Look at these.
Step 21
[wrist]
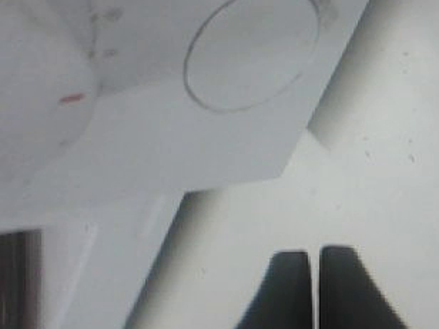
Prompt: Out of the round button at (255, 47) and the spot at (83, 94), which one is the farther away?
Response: The round button at (255, 47).

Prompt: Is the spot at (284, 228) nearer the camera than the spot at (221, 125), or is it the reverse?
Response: The spot at (221, 125).

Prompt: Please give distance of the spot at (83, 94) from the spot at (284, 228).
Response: Roughly 115 mm.

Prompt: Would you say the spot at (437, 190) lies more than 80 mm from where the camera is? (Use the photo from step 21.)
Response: Yep.

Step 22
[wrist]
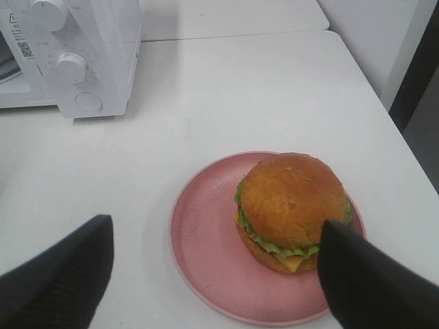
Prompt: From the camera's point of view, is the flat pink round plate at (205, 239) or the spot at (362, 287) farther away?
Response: The flat pink round plate at (205, 239).

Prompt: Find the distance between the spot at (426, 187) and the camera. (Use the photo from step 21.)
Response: Roughly 179 mm.

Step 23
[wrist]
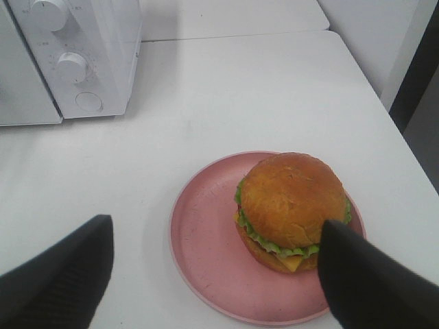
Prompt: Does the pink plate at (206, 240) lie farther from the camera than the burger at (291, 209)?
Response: Yep.

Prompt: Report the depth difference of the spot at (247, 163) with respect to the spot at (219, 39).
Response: Roughly -250 mm.

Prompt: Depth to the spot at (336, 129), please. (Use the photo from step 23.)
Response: Roughly 511 mm.

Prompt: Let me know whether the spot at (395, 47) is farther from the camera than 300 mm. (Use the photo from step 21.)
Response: Nope.

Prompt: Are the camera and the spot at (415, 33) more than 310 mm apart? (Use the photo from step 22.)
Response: Yep.

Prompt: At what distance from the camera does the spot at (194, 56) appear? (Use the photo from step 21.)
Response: Roughly 153 mm.

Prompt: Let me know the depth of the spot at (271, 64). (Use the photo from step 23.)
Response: Roughly 630 mm.

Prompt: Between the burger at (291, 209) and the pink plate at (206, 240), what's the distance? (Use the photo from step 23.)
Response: Roughly 124 mm.

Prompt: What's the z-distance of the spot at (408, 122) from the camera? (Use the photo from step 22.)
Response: Roughly 1247 mm.

